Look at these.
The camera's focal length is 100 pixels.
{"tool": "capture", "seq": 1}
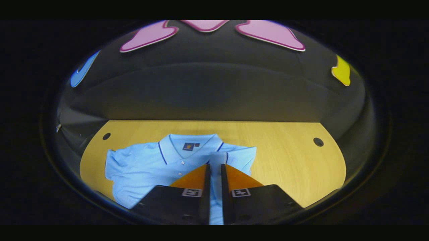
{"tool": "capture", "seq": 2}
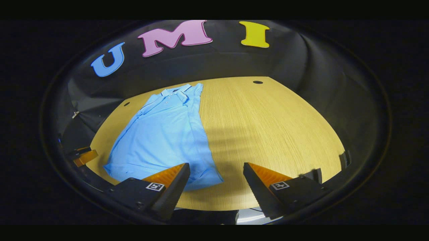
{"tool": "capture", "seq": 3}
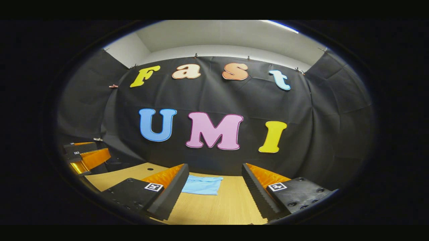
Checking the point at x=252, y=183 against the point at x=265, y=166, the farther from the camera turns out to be the point at x=265, y=166.
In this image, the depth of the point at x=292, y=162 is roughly 25.4 inches.
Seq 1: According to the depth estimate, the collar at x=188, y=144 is 11.5 inches from the camera.
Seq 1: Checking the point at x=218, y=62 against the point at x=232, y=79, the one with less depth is the point at x=218, y=62.
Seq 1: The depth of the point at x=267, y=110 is 11.8 inches.
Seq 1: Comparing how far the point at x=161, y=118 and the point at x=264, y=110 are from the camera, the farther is the point at x=161, y=118.
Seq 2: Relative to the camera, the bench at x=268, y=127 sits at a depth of 9.8 inches.
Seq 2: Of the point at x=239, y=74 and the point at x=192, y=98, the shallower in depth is the point at x=192, y=98.
